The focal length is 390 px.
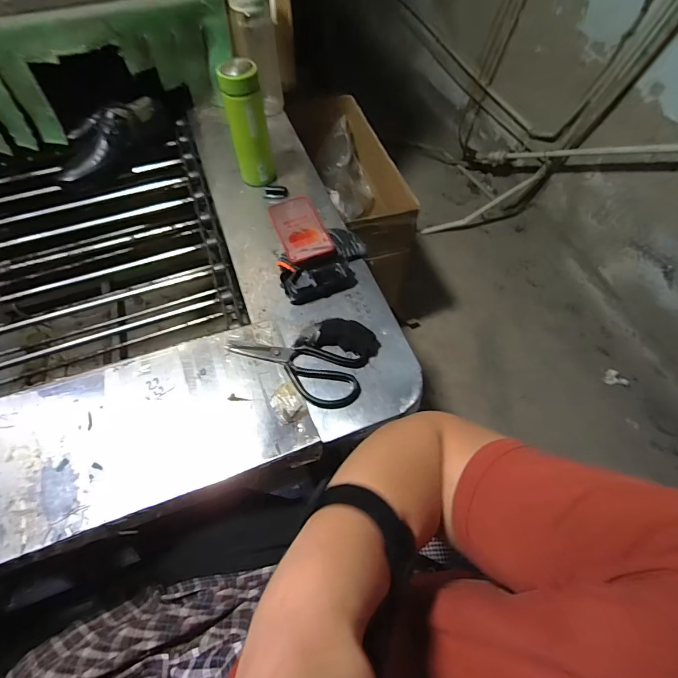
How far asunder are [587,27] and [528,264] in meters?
0.713

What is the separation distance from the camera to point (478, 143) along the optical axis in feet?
5.477

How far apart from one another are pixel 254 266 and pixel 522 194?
1.293 metres

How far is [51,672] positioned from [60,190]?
774 millimetres

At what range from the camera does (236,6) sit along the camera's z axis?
0.710m

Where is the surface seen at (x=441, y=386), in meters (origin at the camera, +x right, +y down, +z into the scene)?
(0.328, 0.151, 1.255)

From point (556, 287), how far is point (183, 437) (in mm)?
1436

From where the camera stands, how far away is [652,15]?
0.918m

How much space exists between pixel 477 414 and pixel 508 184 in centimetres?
98.0

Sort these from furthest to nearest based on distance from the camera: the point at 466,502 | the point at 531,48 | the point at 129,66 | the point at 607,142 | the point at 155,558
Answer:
the point at 531,48
the point at 607,142
the point at 129,66
the point at 155,558
the point at 466,502

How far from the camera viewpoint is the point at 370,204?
3.753 ft

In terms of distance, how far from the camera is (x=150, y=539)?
2.090ft

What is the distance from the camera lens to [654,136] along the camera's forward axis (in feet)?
3.339

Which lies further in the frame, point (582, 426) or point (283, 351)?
point (582, 426)

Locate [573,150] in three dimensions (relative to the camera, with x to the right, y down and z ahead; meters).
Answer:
(0.746, -0.601, 1.245)

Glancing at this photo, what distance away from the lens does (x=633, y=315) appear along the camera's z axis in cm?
128.2

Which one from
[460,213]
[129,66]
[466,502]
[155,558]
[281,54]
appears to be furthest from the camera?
[460,213]

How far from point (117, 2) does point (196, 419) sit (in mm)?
737

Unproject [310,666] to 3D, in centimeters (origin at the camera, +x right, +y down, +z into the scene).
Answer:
(-1.0, 11.1, 13.3)

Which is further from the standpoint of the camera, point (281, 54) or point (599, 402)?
point (599, 402)

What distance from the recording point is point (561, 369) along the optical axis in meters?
1.372

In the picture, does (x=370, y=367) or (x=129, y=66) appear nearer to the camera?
(x=370, y=367)

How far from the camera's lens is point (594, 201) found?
1.251 metres
